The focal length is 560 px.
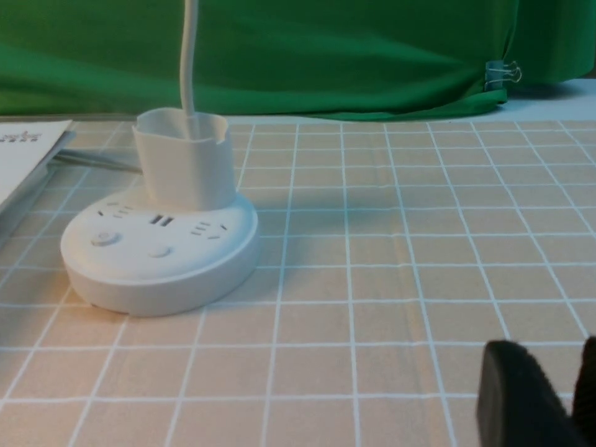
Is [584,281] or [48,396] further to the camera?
[584,281]

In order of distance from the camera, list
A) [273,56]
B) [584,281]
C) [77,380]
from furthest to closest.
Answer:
[273,56]
[584,281]
[77,380]

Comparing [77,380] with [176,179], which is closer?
[77,380]

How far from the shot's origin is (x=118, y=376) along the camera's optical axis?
1.067 feet

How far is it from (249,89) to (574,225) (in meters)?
0.370

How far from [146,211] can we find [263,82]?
0.889 ft

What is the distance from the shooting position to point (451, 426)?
28.7 centimetres

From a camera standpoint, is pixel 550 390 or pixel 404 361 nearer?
pixel 550 390

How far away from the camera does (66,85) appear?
63.2cm

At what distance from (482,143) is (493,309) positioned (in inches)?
10.10

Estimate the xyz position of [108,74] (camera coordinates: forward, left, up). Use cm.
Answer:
(63.6, 20.6, 16.3)

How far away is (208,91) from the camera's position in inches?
24.98

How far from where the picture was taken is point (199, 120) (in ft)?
1.357

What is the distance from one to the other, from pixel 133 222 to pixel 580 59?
0.536 m

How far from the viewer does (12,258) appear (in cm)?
42.4

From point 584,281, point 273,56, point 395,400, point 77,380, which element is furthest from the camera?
point 273,56

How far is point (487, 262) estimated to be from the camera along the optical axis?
0.401 meters

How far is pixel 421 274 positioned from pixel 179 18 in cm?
38.9

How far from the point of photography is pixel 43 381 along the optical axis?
324 mm

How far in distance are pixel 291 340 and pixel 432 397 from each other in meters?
0.090

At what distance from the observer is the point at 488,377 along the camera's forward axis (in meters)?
0.109

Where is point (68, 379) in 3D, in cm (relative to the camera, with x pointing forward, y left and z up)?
(32.5, 12.8, -8.7)

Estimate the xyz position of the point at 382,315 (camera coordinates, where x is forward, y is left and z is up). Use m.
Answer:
(0.358, -0.054, -0.059)
